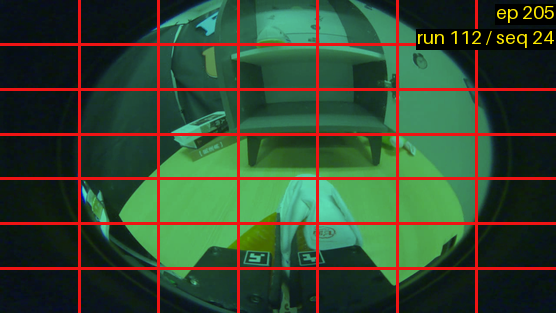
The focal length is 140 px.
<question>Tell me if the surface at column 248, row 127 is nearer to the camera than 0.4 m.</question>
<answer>yes</answer>
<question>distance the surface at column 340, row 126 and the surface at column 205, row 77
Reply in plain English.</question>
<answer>Around 0.847 m, point to point.</answer>
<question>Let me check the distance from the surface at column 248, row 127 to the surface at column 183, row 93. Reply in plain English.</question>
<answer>Close to 0.846 m.</answer>
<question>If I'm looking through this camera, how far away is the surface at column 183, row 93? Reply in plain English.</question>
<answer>The camera is 0.654 m from the surface at column 183, row 93.</answer>
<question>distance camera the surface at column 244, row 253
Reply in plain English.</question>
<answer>Somewhere near 0.064 m.</answer>
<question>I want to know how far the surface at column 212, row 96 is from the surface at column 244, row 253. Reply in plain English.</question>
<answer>roughly 0.886 m</answer>
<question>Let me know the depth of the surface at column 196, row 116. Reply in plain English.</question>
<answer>Somewhere near 0.757 m.</answer>
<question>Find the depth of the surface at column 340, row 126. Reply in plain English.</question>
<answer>Roughly 0.221 m from the viewpoint.</answer>
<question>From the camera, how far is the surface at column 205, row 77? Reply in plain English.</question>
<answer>Maybe 0.608 m.</answer>
